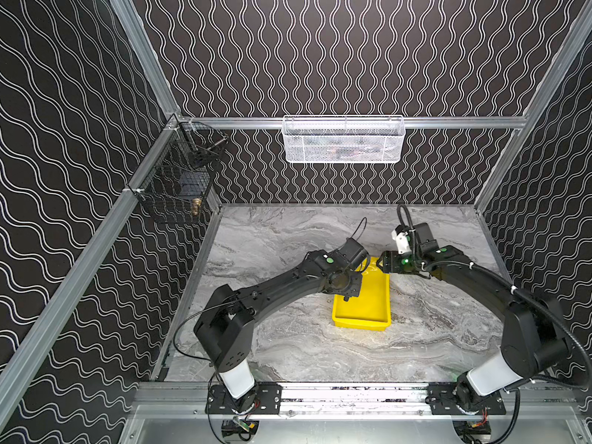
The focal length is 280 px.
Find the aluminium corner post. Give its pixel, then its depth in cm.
(521, 136), 97.2 cm
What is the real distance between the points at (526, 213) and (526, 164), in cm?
17.3
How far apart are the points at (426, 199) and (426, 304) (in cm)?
51.6
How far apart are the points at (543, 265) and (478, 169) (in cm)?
44.4
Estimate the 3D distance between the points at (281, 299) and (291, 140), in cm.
55.2
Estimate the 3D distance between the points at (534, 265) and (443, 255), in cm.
50.2
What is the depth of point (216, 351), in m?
0.449
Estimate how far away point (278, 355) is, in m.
0.847
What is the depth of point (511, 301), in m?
0.481
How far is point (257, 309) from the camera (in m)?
0.466
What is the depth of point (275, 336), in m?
0.877
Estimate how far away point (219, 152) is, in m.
0.899
